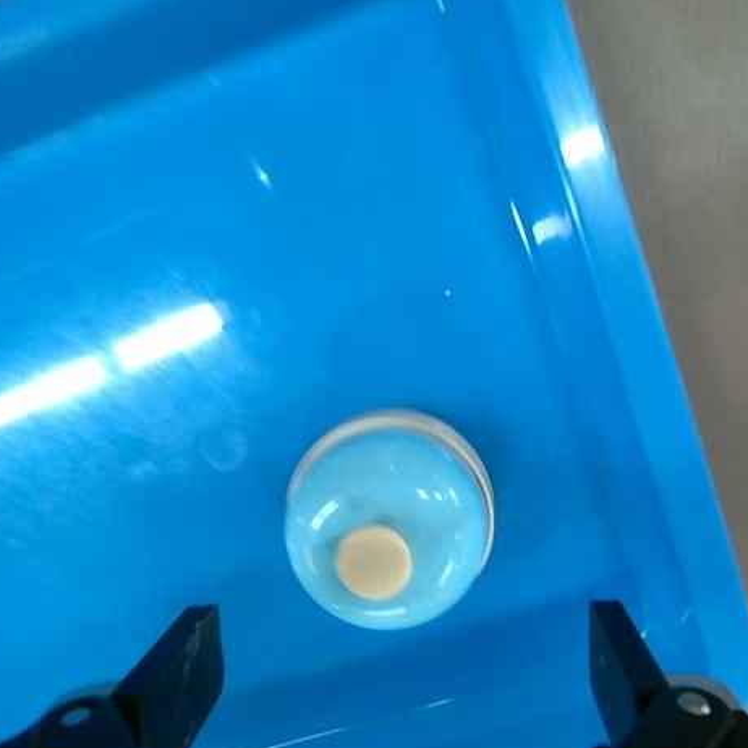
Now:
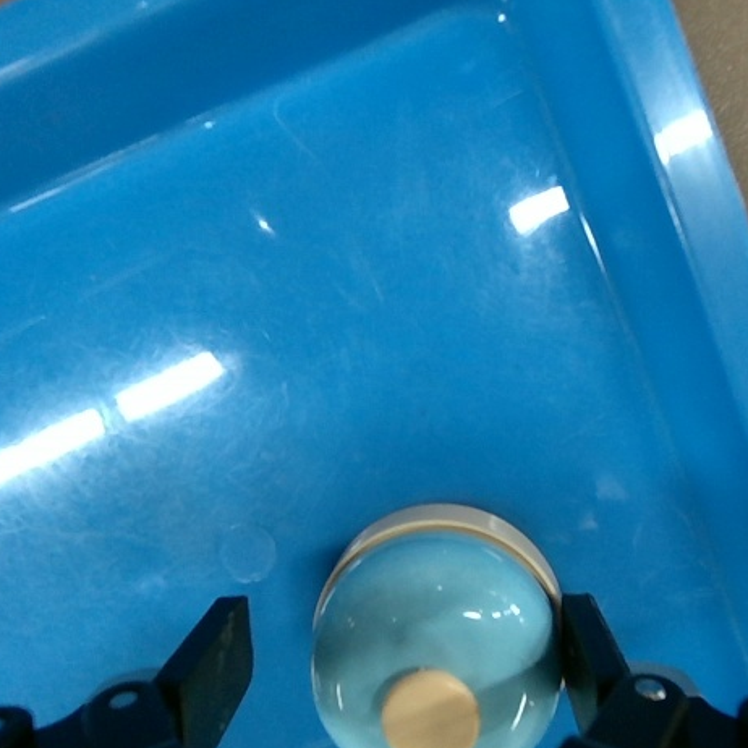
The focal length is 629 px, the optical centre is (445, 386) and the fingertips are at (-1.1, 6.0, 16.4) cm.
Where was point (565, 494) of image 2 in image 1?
[499, 417]
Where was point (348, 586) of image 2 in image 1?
[316, 471]
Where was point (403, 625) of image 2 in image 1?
[358, 497]
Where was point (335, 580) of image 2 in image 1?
[305, 464]
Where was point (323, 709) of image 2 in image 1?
[293, 564]
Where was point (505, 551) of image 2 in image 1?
[445, 447]
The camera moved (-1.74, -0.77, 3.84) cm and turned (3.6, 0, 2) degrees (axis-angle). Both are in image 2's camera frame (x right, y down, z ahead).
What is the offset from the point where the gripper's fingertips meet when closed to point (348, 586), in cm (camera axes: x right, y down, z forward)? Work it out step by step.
In image 1: (316, 471)
Lens distortion: small
Corrected for the turn = (316, 471) rotated by (-3.6, 0, -2) degrees = (318, 516)
Disparity in y = 516 − 586 = -70 px
Pixels from centre = 516 − 386 = 130 px
Depth = (focal length × move down − pixels from centre × move ahead) ÷ disparity = (629 × (-0.77) − 130 × 3.84) ÷ (-70) = (-484.33 − 499.2) ÷ (-70) = -983.53 ÷ (-70) = 14.1 cm
Right of the camera = (x − centre x) × depth ÷ focal length = (348 − 445) × 14.1 ÷ 629 = -2.2 cm
Down from the camera = (y − centre y) × depth ÷ focal length = (586 − 386) × 14.1 ÷ 629 = 4.5 cm
Offset = (right, down, depth) − fingertips = (-2.2, 4.5, 14.1) − (-1.1, 6.0, 16.4) = (-1.1, -1.5, -2.3) cm
Between the fingers? maybe
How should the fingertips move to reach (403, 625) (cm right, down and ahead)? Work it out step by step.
In image 1: (358, 497)
Lens distortion: small
Corrected for the turn = (358, 497) rotated by (-3.6, 0, -2) degrees = (362, 541)
Disparity in y = 541 − 625 = -84 px
Pixels from centre = 541 − 386 = 155 px
Depth = (focal length × move down − pixels from centre × move ahead) ÷ disparity = (629 × (-0.77) − 155 × 3.84) ÷ (-84) = (-484.33 − 595.2) ÷ (-84) = -1079.53 ÷ (-84) = 12.9 cm
Right of the camera = (x − centre x) × depth ÷ focal length = (403 − 445) × 12.9 ÷ 629 = -0.9 cm
Down from the camera = (y − centre y) × depth ÷ focal length = (625 − 386) × 12.9 ÷ 629 = 4.9 cm
Offset = (right, down, depth) − fingertips = (-0.9, 4.9, 12.9) − (-1.1, 6.0, 16.4) = (0.2, -1.1, -3.5) cm
Between the fingers? maybe
